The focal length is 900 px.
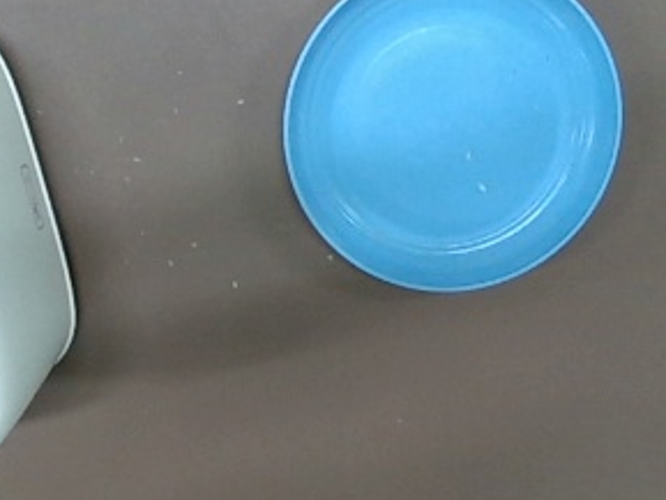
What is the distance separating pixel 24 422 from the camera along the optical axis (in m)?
0.578

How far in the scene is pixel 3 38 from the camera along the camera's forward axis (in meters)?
0.512

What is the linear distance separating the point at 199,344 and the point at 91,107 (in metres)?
0.165

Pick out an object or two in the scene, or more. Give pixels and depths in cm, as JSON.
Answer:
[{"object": "empty blue plate", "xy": [457, 120], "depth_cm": 54.3}]

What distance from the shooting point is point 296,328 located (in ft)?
1.891

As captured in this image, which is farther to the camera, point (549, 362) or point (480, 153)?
point (549, 362)

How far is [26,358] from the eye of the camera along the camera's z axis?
443 millimetres

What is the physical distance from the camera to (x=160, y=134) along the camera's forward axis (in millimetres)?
536

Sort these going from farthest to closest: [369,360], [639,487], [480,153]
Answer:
[639,487], [369,360], [480,153]

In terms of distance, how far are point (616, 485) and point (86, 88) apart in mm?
437

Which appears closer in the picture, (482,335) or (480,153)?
(480,153)

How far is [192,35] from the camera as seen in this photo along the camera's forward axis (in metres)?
0.522

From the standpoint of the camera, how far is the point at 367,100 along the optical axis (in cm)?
53.5

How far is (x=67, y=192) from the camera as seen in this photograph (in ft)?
1.773

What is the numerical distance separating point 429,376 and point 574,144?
0.572 ft

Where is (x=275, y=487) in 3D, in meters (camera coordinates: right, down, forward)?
(-0.040, 0.160, 0.605)

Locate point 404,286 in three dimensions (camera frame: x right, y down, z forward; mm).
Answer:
(43, 23, 564)

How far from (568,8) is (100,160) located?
28.9 cm
